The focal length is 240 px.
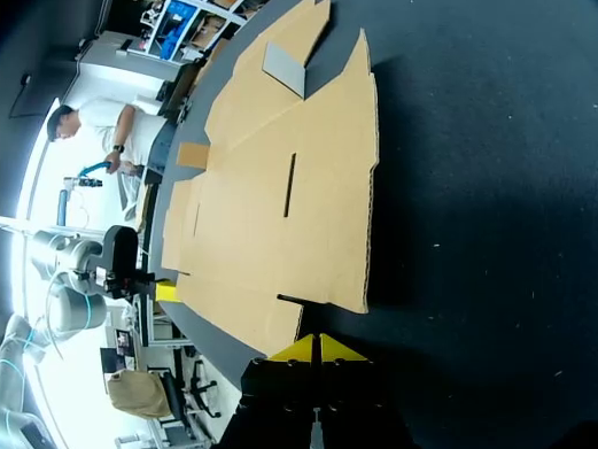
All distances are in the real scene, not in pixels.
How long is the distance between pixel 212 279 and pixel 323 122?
16.6 cm

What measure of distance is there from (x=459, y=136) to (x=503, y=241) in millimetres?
47

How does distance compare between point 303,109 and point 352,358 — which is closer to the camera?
point 352,358

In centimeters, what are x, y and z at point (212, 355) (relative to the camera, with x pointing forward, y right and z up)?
(21.4, -9.2, -13.4)

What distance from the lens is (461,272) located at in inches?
2.81

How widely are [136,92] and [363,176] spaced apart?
12.803ft

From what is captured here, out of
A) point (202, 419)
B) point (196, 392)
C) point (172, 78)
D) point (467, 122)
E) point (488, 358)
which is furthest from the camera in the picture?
point (172, 78)

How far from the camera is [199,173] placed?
337 millimetres

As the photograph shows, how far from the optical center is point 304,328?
0.118 m

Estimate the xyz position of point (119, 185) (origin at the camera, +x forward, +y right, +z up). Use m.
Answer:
(2.377, -2.227, 0.530)

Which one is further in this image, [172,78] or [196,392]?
[172,78]

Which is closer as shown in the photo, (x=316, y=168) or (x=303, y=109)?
(x=316, y=168)

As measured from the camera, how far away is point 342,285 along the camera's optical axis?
0.326ft

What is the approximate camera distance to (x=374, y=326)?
0.094 meters

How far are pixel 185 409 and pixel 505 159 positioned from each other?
272.7 centimetres

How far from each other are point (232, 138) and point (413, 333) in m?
0.256

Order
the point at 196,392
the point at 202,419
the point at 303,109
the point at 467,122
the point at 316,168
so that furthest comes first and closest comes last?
the point at 202,419 → the point at 196,392 → the point at 303,109 → the point at 316,168 → the point at 467,122

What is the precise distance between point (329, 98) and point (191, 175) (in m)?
0.318

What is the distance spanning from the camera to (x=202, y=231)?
0.264m

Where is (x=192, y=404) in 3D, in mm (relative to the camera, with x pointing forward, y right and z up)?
(2208, -1407, -2230)

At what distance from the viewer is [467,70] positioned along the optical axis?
0.252 ft

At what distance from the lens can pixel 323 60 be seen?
0.531 ft

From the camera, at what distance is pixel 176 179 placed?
19.49 inches
